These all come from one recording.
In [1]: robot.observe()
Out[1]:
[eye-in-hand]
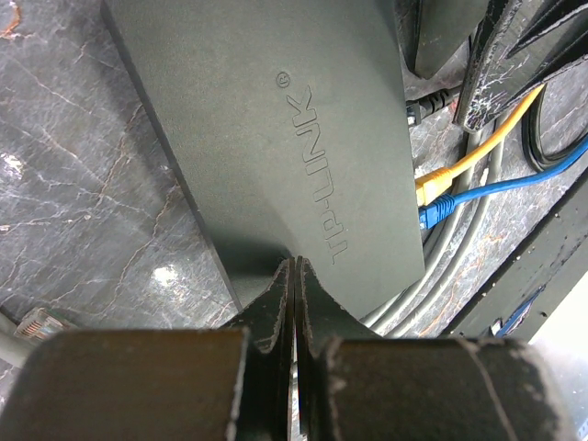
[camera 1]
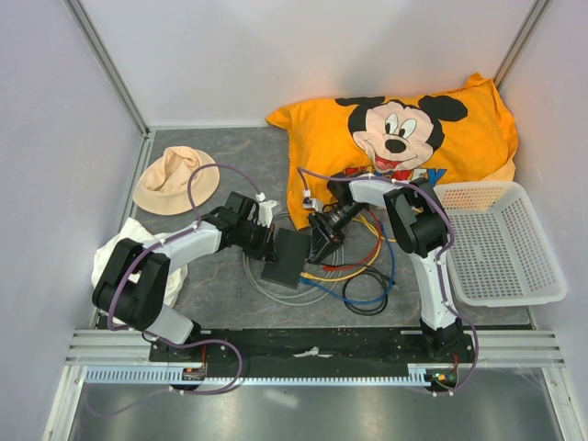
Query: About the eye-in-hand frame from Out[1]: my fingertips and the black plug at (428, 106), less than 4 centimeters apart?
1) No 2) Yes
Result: 1
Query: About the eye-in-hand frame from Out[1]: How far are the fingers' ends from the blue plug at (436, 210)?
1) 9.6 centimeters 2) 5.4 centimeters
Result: 1
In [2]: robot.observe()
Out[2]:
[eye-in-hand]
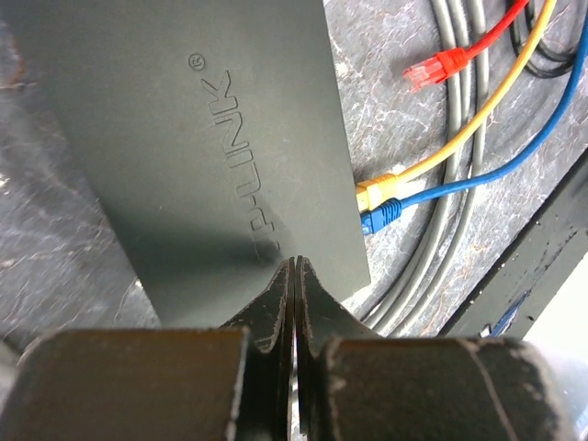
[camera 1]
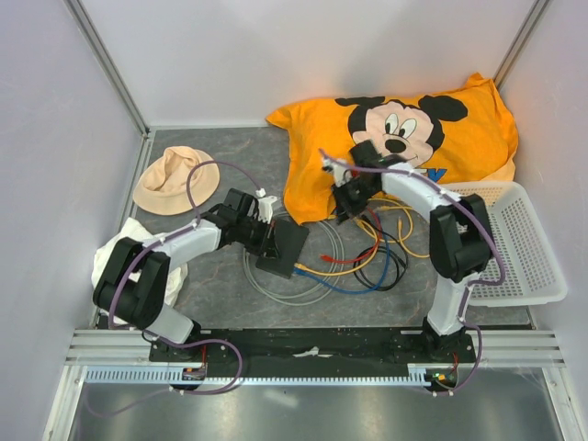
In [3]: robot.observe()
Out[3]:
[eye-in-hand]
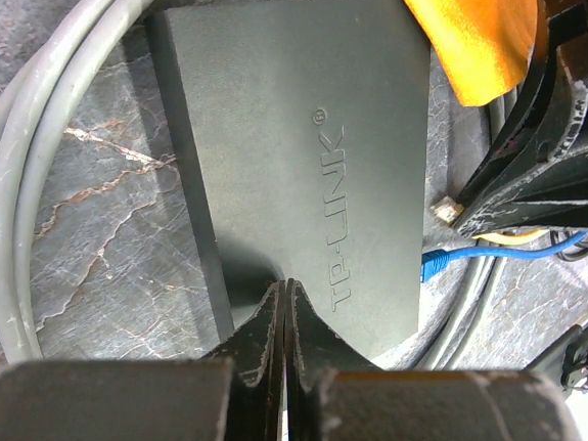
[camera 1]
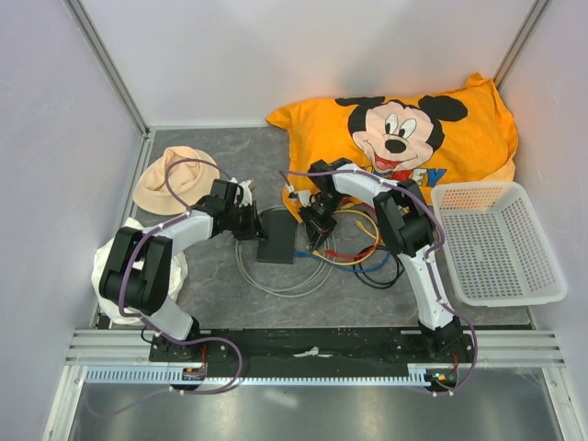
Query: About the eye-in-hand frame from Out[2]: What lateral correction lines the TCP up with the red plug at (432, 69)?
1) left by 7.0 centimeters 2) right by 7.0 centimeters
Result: 2
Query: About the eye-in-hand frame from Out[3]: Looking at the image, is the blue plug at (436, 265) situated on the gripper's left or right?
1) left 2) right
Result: 2
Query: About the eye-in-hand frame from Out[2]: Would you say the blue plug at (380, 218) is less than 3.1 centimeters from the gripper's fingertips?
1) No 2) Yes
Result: 1
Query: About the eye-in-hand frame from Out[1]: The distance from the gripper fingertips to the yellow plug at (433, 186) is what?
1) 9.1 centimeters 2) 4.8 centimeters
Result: 1
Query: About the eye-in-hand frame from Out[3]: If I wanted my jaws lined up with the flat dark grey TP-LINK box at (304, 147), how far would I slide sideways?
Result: right by 0.7 centimeters
